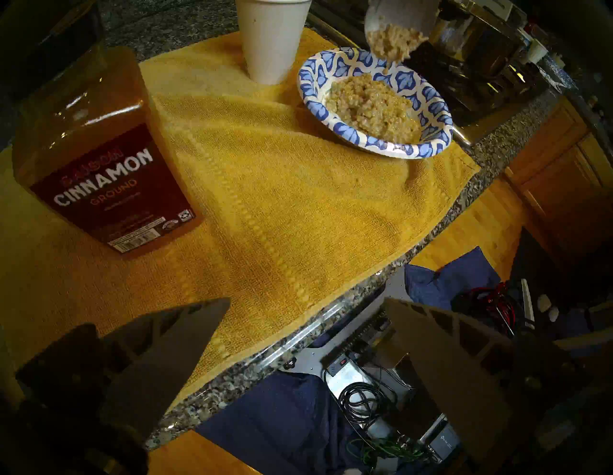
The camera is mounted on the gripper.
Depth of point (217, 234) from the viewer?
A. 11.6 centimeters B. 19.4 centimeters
B
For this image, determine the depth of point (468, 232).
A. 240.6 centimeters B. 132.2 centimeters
B
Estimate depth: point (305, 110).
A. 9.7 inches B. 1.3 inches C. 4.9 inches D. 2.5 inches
A
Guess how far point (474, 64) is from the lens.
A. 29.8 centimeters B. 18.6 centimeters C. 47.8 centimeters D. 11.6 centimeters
A
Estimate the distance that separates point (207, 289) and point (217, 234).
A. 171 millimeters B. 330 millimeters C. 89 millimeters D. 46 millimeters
D
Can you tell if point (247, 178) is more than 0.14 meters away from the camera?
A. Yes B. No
A
